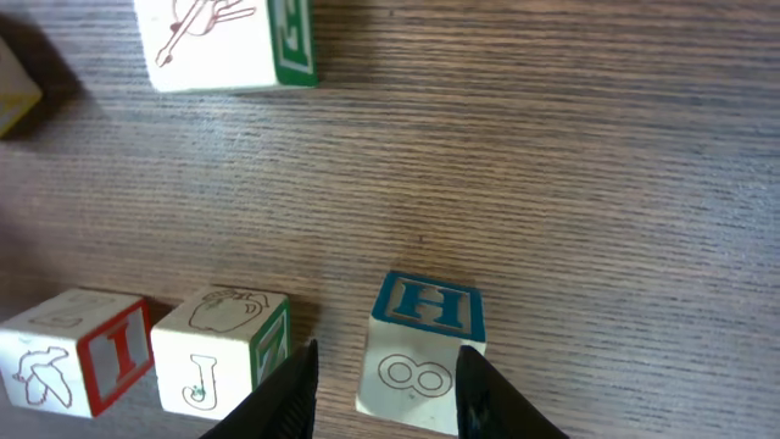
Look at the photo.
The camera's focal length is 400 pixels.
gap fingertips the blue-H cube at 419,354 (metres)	0.009
